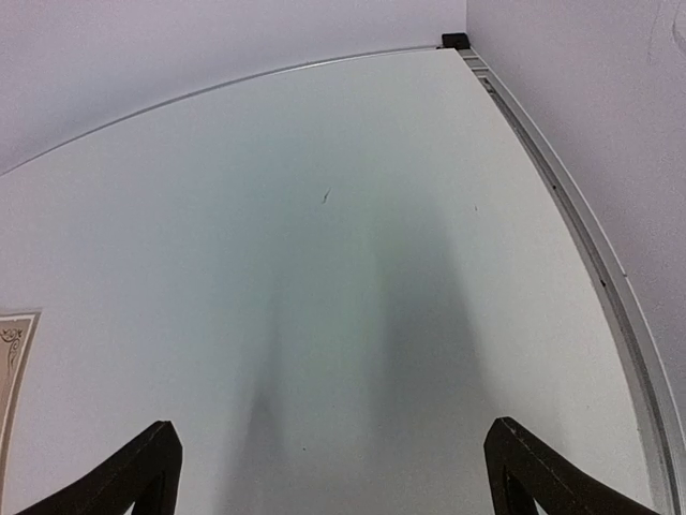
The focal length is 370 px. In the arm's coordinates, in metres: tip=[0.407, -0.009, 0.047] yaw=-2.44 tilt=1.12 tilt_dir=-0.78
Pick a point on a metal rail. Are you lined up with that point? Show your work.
Metal rail: pixel (600, 279)
Spot straight below the gripper: (355, 462)
Gap right in the image ≈ 0.135 m
Gap up in the image ≈ 0.072 m
Image right, in the arm's axes = (cos(yaw), sin(yaw)) = (cos(-2.44), sin(-2.44)) = (-0.764, -0.645)
Image up, in the arm's axes = (-sin(yaw), cos(yaw)) = (0.645, -0.764)
Move = gap right × image right + gap up × image up = 0.135 × (-0.764, -0.645) + 0.072 × (0.645, -0.764) = (-0.057, -0.142) m
Target = tip + move = (0.407, -0.009) + (-0.057, -0.142) = (0.350, -0.151) m
Length of the move = √((-0.057)² + (-0.142)²) = 0.153 m
Lined up (within 0.02 m)? 0.153 ≥ 0.02, so no
